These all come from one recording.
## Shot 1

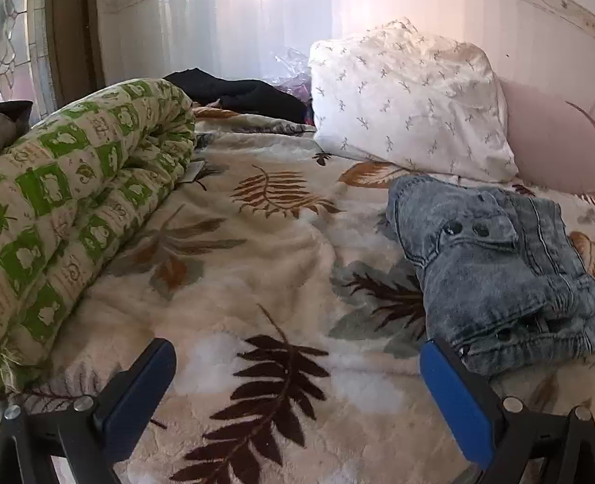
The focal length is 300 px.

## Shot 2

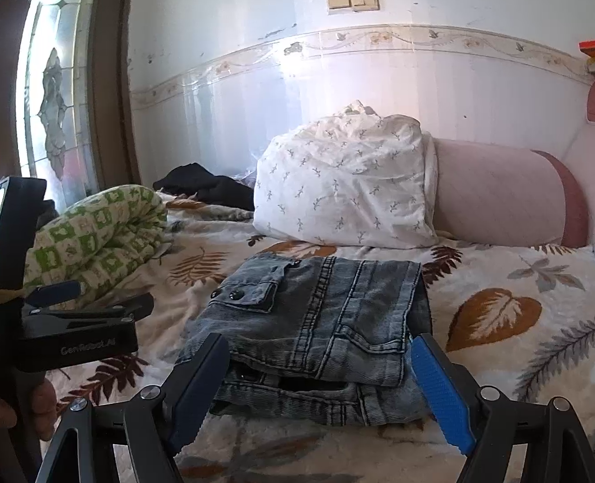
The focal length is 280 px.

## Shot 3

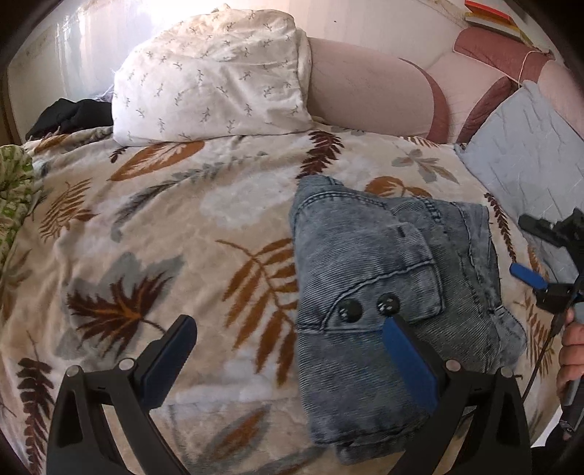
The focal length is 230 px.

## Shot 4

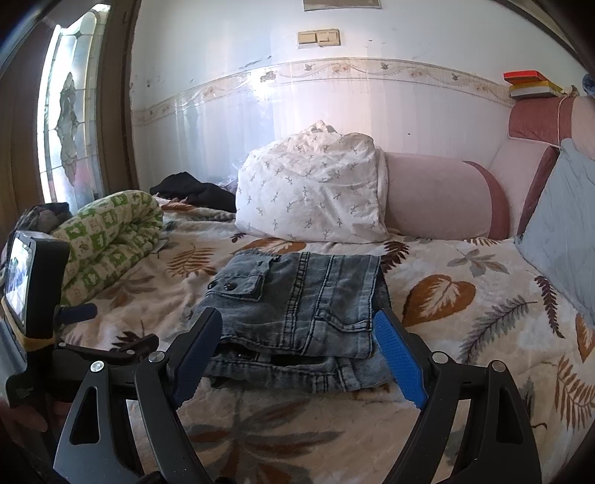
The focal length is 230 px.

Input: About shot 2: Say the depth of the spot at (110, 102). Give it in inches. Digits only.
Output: 36.8
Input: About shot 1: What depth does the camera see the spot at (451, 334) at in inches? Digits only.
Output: 6.0
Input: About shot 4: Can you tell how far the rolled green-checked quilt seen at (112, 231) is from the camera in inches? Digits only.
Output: 14.4
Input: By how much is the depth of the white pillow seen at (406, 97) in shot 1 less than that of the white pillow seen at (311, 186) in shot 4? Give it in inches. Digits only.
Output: 3.0
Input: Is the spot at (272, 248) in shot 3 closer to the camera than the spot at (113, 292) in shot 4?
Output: yes
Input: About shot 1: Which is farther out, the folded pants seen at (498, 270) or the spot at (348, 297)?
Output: spot at (348, 297)
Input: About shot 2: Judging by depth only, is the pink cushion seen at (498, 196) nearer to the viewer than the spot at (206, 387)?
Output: no
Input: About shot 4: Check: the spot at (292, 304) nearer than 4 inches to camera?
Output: no
